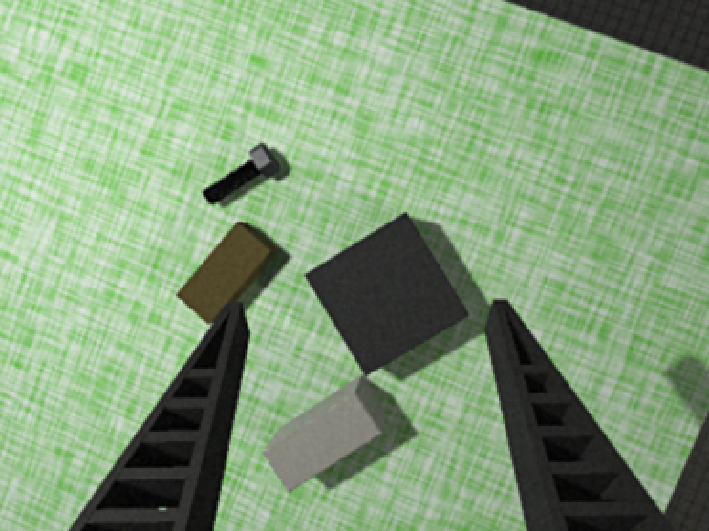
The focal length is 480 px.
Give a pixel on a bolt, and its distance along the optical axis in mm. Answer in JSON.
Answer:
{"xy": [243, 174], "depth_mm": 298}

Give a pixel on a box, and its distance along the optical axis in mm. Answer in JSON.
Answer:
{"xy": [386, 295], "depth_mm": 268}

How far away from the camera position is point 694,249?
28.1cm

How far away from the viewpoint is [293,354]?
1.029 feet

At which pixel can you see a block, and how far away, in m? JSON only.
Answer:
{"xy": [325, 434], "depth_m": 0.274}

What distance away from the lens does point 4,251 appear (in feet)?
1.10

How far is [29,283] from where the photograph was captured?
0.33 metres

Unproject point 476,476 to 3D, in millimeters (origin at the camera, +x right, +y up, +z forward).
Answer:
(78, -133, 303)

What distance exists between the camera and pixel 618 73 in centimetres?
28.2

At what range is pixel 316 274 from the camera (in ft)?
0.89

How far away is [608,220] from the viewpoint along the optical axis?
0.939 feet

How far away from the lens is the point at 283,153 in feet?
1.01
